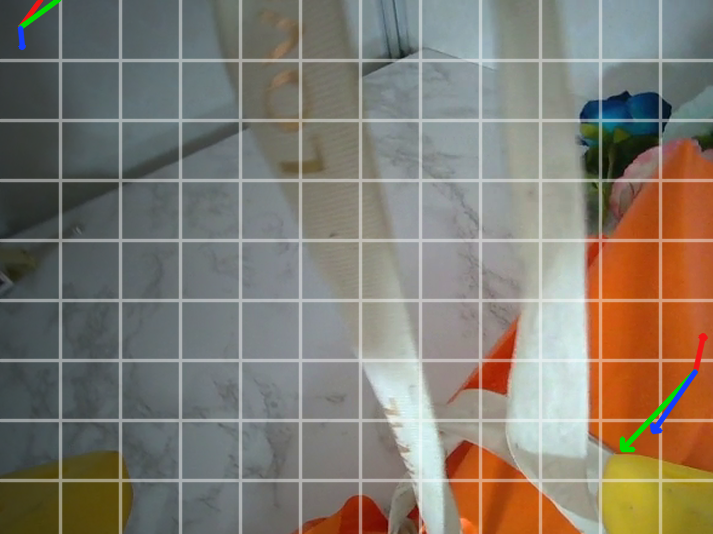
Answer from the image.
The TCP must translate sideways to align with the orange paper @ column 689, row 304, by 13.1 centimetres right.
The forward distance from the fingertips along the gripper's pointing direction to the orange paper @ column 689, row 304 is 10.4 centimetres.
